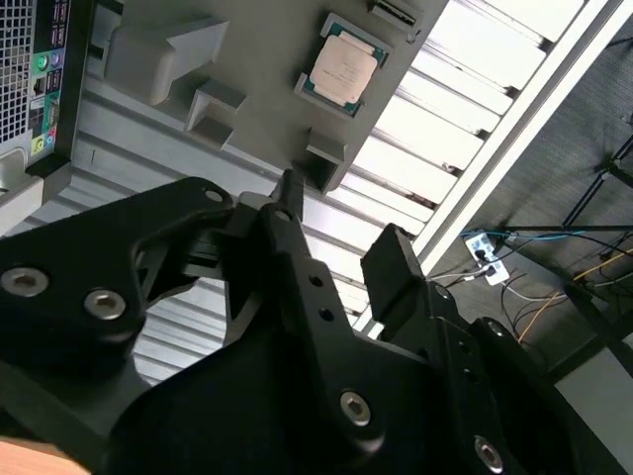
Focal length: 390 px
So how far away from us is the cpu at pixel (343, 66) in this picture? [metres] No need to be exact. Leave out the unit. 0.30
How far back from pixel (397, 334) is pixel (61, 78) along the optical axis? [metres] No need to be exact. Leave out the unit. 0.19
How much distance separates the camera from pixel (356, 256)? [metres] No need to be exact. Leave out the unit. 0.42
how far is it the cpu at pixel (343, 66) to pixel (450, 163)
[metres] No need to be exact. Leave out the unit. 0.13
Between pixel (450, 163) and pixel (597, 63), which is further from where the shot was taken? pixel (597, 63)
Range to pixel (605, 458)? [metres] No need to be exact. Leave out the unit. 0.08
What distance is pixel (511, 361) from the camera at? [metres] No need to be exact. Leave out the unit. 0.10
